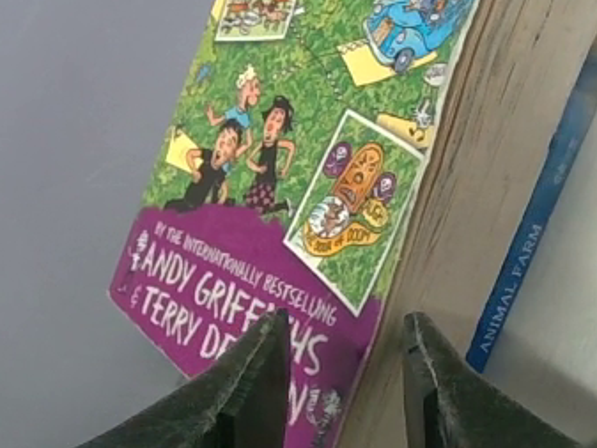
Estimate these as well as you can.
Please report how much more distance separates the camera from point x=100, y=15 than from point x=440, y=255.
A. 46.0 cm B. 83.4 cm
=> A
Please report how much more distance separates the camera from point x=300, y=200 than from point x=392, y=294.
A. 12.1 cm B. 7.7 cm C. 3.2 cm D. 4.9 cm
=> C
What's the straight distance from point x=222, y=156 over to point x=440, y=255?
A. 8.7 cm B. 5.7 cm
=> A
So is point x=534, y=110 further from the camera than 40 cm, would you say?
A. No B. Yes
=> A
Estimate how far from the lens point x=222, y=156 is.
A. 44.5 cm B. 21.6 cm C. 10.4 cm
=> B
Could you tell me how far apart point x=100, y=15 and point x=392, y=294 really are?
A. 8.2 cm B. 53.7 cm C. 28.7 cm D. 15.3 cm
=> B
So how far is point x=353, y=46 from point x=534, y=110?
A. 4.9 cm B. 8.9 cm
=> A
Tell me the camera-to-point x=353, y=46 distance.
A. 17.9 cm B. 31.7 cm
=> A
